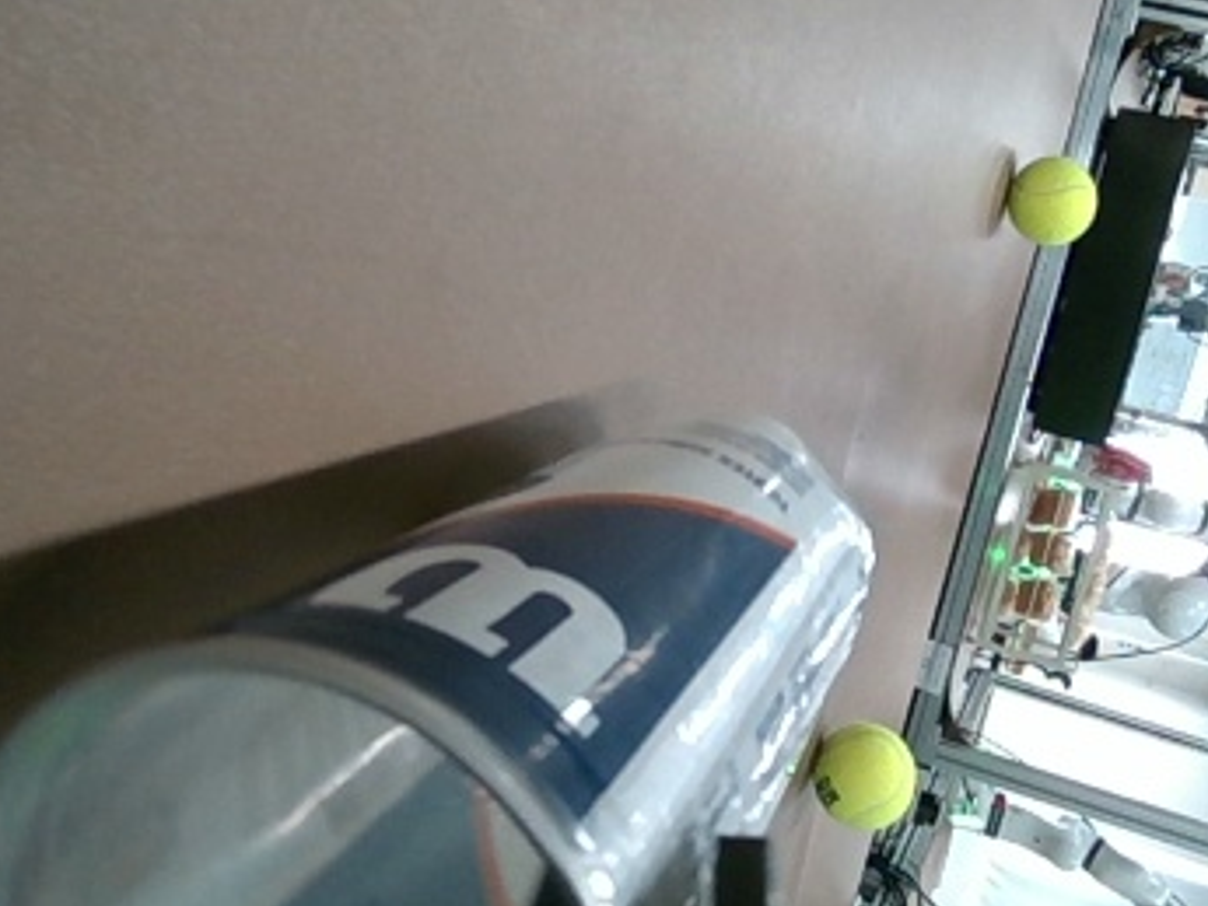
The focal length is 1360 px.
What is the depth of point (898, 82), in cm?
54.2
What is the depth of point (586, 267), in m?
0.289
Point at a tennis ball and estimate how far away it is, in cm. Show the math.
Location: (859, 771)
Edge pixels: (864, 725), (864, 830)
Apparent size = 830 - 725 = 105 px
True size: about 6.7 cm
Distance from the camera = focal length * true size / apparent size = 1360 * 6.7 / 105 = 86.8 cm
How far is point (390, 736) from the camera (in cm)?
20.3
